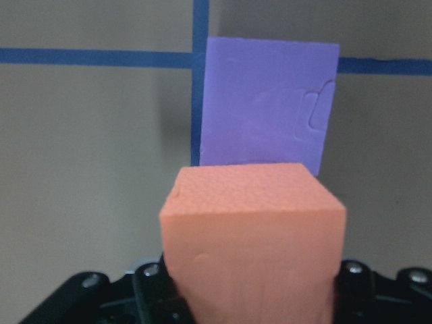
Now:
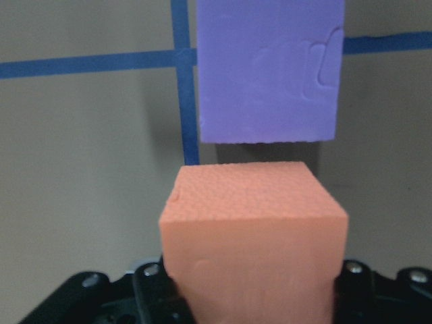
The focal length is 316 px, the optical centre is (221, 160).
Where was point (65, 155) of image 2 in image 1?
[77, 142]
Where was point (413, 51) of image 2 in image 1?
[412, 76]
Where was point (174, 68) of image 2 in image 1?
[190, 70]
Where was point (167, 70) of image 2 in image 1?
[183, 71]
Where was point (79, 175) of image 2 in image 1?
[88, 163]
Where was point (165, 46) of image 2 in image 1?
[183, 49]
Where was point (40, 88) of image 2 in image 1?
[59, 76]
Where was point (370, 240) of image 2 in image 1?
[357, 247]
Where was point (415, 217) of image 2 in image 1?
[400, 229]
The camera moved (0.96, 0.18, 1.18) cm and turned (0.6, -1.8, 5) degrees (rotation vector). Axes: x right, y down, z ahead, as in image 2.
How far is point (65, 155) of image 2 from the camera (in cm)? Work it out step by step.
In image 1: (77, 142)
Lens distortion: small
With the camera's turn undone = (77, 142) rotated by (-0.6, 1.8, -5) degrees = (88, 158)
Disparity in x = 88 - 65 = 23 px
Pixels from centre = 88 - 221 = -133 px
Depth = (focal length * move right - pixels from centre * move ahead) / disparity = (316 * 0.96 - (-133) * 1.18) / 23 = (303.36 - (-156.94)) / 23 = 460.3 / 23 = 20.0 cm
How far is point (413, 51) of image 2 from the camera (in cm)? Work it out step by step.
In image 1: (412, 76)
Lens distortion: small
With the camera's turn undone = (412, 76) rotated by (-0.6, 1.8, -5) degrees = (417, 61)
Disparity in y = 61 - 51 = 10 px
Pixels from centre = 61 - 160 = -99 px
Depth = (focal length * move down - pixels from centre * move ahead) / disparity = (316 * 0.18 - (-99) * 1.18) / 10 = (56.88 - (-116.82)) / 10 = 173.7 / 10 = 17.4 cm
